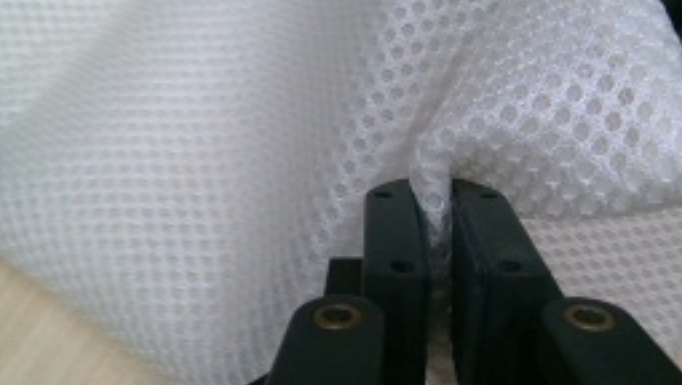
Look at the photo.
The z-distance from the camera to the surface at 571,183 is 9.9 centimeters.
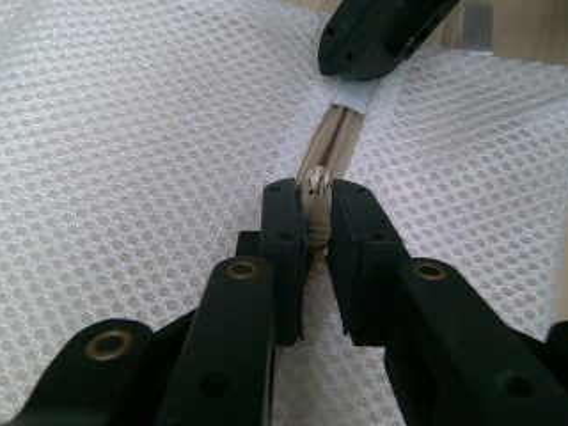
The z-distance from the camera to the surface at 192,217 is 12.0 centimeters.
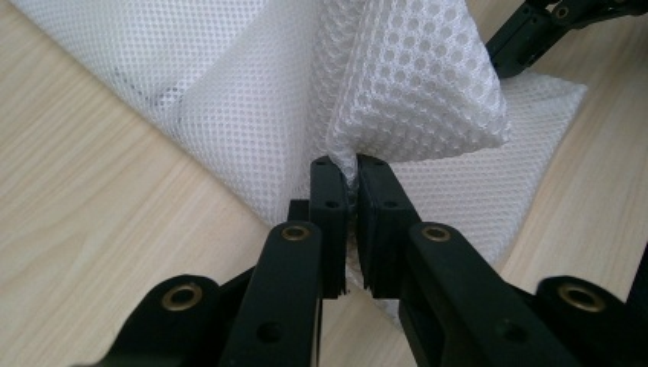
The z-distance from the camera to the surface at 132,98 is 19.8 centimeters.
